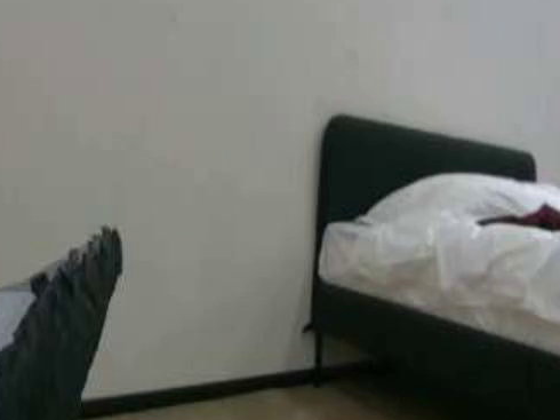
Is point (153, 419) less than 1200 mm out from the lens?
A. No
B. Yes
A. No
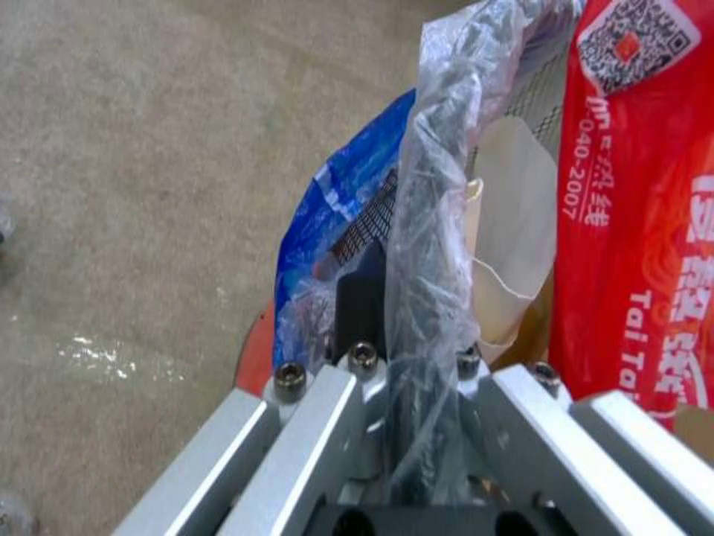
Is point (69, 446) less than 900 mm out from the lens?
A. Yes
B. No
A. Yes
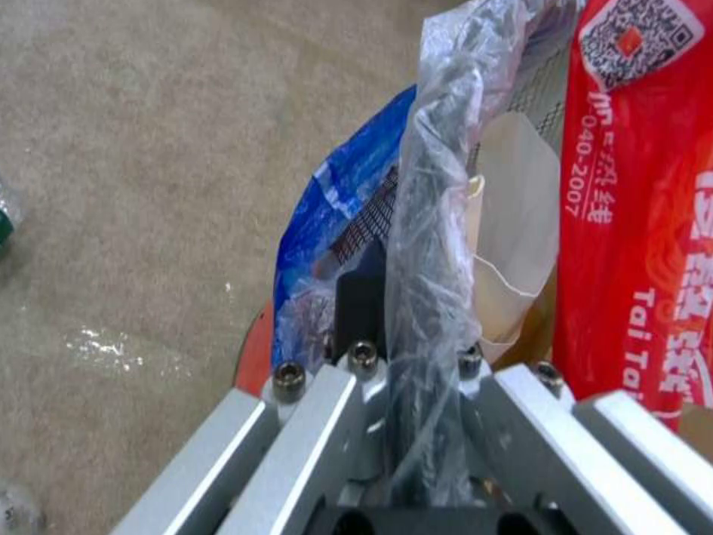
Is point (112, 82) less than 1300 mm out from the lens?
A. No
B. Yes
B. Yes
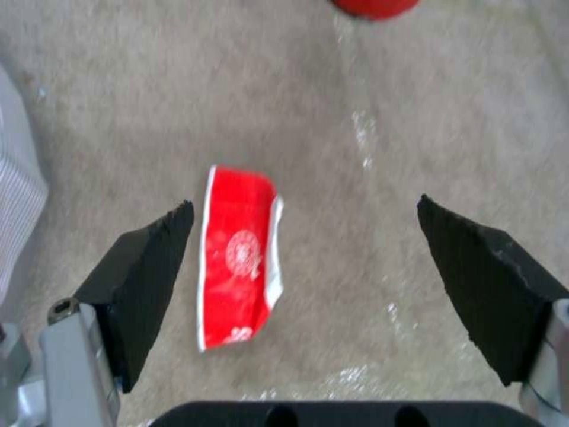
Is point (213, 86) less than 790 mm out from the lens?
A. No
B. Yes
B. Yes
